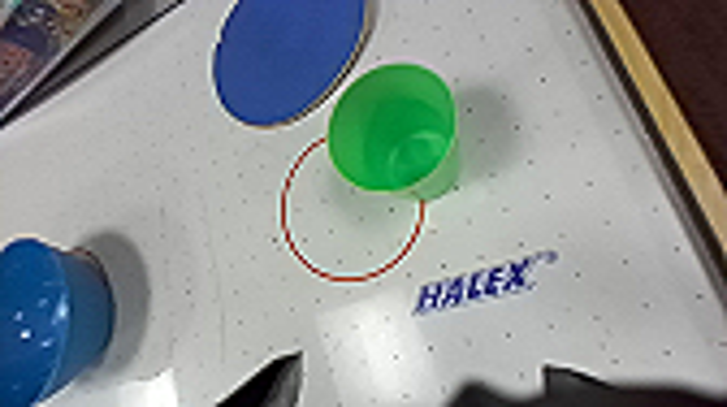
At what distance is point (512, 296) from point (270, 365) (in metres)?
0.163

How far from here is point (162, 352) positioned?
13.15 inches

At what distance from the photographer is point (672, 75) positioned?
80.8cm

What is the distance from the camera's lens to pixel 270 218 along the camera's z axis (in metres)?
0.307

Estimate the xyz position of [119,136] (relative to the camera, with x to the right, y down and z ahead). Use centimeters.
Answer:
(-24.9, -7.0, 40.1)

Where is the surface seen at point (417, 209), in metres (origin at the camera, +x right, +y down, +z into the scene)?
(0.037, 0.004, 0.256)

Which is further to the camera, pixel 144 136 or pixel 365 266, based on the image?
pixel 144 136

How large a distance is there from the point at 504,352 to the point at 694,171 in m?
0.134

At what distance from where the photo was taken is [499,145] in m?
0.241

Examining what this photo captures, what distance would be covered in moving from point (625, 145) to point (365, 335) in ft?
0.627

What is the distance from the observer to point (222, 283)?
31.7 cm

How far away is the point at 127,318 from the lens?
1.177ft

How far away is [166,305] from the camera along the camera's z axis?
1.117 ft

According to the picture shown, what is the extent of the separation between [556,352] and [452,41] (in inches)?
8.06

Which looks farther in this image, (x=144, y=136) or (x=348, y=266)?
(x=144, y=136)

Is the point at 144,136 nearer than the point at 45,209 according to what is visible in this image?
Yes

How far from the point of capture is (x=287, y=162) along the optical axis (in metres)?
0.308
